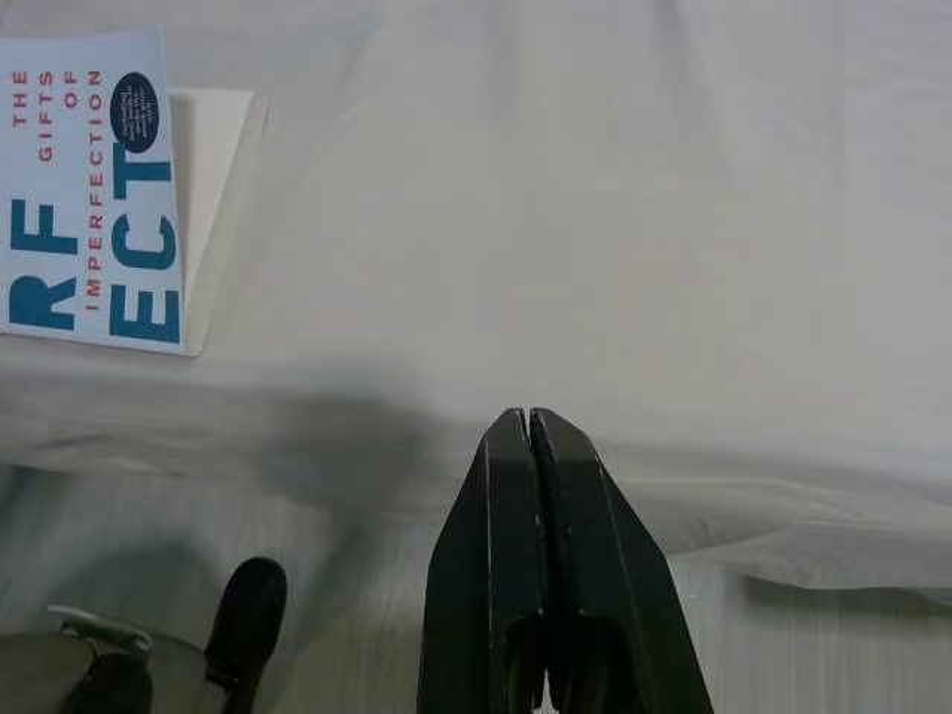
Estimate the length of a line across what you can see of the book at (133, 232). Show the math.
Physical span ~ 14.7 cm
Endpoints: (133, 31), (133, 347)
Apparent span = 347 - 31 = 316 px
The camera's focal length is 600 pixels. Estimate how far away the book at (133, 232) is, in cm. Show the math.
Depth = focal length * physical span / apparent span = 600 * 14.7 / 316 = 27.9 cm
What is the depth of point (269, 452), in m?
0.329
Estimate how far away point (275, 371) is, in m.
0.293
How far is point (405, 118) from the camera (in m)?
0.323
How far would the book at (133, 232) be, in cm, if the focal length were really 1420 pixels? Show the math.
Depth = focal length * physical span / apparent span = 1420 * 14.7 / 316 = 66.1 cm
